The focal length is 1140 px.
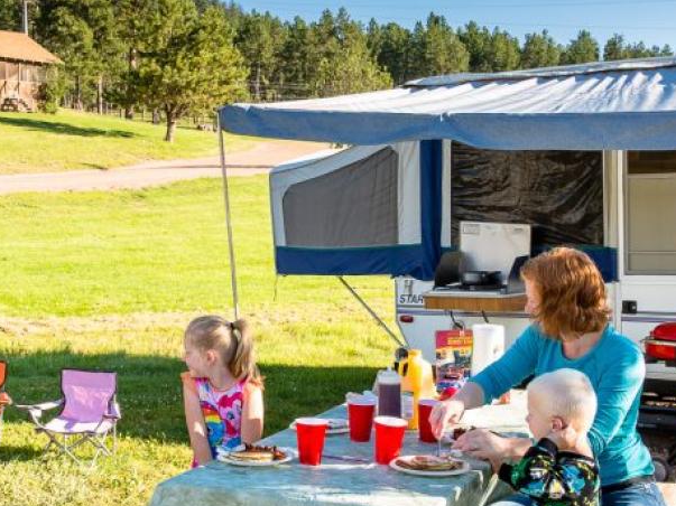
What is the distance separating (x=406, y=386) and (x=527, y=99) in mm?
2460

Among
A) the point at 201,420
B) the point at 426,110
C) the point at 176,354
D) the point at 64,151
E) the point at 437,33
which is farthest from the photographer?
the point at 437,33

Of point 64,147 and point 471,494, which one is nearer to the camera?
point 471,494

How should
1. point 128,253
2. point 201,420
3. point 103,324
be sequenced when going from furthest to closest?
point 128,253 → point 103,324 → point 201,420

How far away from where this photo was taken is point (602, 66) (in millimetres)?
6619

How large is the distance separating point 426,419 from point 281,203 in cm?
465

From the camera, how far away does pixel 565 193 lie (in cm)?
682

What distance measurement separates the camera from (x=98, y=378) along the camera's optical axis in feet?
18.0

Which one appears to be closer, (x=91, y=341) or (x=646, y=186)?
(x=646, y=186)

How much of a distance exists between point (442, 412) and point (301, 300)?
9.74 m

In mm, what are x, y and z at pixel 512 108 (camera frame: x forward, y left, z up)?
(5336, -806, 672)

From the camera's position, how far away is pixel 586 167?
675 centimetres

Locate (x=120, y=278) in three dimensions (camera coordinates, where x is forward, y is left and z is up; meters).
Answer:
(14.21, 2.75, -0.32)

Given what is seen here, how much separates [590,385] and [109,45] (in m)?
44.7

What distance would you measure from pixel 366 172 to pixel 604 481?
4.56 metres

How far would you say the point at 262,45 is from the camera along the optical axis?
6076 centimetres

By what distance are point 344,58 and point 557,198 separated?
162 feet

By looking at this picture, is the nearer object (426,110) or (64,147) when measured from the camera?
(426,110)

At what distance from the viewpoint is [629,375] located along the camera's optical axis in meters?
2.99

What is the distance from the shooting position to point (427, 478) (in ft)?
9.24

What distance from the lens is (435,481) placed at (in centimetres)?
278

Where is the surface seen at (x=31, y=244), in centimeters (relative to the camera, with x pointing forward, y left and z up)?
(1733, 473, 13)

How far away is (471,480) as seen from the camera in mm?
2821
